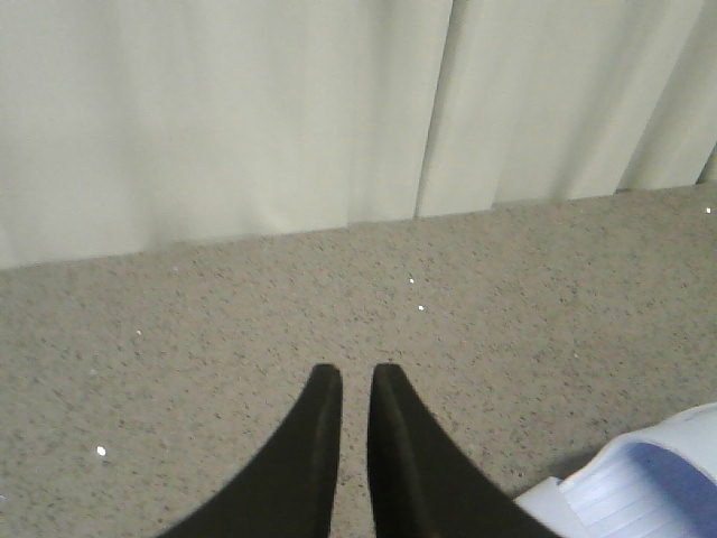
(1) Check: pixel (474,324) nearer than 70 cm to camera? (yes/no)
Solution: Yes.
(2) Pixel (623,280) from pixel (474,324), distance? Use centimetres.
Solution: 17.7 cm.
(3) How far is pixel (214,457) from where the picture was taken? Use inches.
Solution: 13.9 in.
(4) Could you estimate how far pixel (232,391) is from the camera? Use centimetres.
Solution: 38.9 cm.
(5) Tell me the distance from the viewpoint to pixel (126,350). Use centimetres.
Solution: 40.2 cm.
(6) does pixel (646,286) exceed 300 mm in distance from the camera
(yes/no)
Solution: Yes.
